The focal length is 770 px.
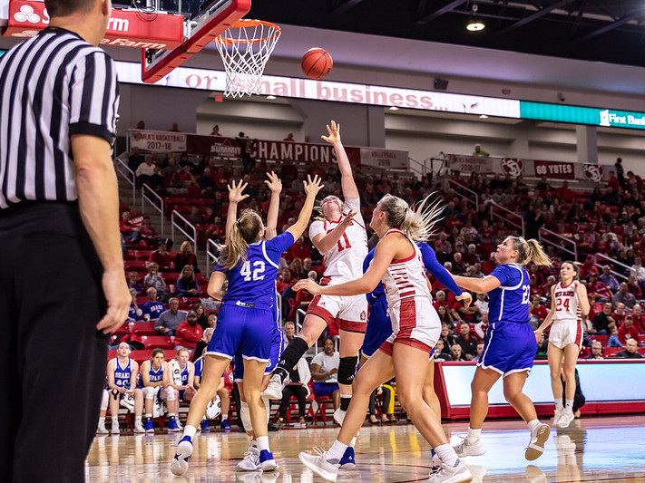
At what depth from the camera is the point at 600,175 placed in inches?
1173

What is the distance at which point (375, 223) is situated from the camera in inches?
231

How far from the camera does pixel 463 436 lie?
9520 mm

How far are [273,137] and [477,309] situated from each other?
14376 millimetres

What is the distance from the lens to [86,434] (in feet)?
7.55

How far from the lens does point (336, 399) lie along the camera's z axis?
12942 millimetres

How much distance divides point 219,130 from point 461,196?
29.9ft

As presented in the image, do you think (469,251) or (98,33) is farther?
(469,251)

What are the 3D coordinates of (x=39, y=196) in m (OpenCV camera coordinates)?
(-0.85, -0.14, 2.32)

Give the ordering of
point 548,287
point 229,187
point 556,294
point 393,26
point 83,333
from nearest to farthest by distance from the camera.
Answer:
point 83,333
point 229,187
point 556,294
point 548,287
point 393,26

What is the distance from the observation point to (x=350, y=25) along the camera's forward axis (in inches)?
911

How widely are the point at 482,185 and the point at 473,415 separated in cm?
2026

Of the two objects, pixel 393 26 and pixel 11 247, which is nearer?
pixel 11 247

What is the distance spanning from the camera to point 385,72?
25691mm

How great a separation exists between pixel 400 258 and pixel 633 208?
23.1 meters

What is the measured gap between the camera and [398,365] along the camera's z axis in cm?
545

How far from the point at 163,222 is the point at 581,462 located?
15709 millimetres

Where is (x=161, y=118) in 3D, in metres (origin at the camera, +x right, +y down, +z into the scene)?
(-5.13, -3.94, 24.61)

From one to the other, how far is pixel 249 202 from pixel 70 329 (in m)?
18.5

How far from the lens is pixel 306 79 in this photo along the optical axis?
78.3ft

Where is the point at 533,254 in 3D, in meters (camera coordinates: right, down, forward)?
(2.12, 0.13, 7.79)

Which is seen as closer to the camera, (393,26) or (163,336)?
(163,336)

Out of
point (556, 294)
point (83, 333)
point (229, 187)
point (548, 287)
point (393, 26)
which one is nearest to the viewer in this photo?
point (83, 333)
